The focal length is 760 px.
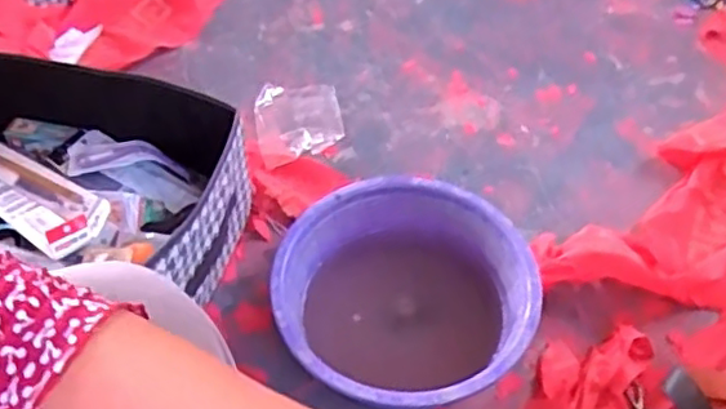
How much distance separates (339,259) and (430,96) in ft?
1.23

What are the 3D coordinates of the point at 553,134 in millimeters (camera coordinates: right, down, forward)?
(282, -102, 1142)

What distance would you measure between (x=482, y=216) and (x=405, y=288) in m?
0.13

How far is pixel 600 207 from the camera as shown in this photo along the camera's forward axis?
1.07m

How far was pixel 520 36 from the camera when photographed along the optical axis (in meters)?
1.28

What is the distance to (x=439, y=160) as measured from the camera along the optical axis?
3.644 ft

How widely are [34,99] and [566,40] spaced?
83.3 centimetres

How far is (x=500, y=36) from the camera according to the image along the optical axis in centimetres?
128.5

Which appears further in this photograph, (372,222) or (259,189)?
(259,189)

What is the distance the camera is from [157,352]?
29.6 centimetres

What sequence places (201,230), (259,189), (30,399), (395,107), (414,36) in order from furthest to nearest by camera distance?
(414,36), (395,107), (259,189), (201,230), (30,399)

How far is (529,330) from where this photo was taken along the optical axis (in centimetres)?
81.1

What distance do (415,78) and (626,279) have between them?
0.47 meters

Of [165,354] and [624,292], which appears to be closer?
[165,354]

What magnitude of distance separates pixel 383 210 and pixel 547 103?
15.58 inches

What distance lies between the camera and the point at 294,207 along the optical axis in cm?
105.8

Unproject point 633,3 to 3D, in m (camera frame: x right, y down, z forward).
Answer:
(0.468, -0.347, 1.345)

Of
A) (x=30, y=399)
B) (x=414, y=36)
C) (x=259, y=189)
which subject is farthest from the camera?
(x=414, y=36)

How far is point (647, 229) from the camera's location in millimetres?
998

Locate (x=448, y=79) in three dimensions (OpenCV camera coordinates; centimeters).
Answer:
(13.4, -19.7, 121.7)

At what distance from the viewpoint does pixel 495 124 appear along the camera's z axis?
1146 millimetres

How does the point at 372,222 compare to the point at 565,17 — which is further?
the point at 565,17

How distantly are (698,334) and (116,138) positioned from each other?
2.563 feet
